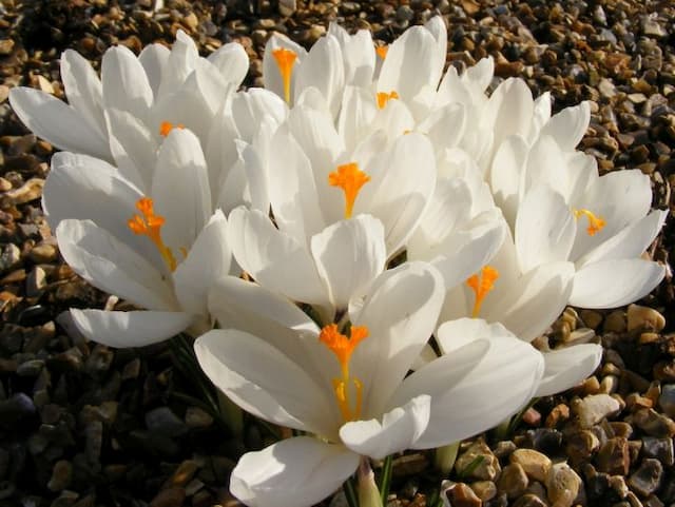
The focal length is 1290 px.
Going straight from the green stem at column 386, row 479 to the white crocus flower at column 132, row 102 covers 13.0 centimetres.
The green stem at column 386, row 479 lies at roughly 34.5 centimetres from the camera.
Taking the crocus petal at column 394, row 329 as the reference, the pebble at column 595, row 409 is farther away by 10.6 centimetres.
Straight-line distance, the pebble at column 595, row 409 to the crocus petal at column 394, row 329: 13.0 centimetres.
